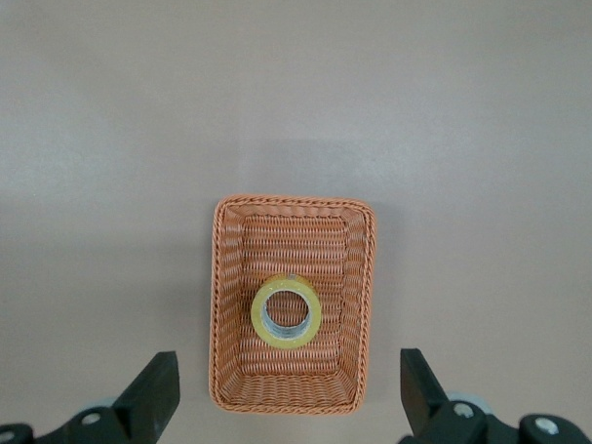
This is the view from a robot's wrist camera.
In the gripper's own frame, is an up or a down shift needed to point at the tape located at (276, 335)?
Down.

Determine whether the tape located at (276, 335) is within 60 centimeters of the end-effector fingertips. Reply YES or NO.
YES.

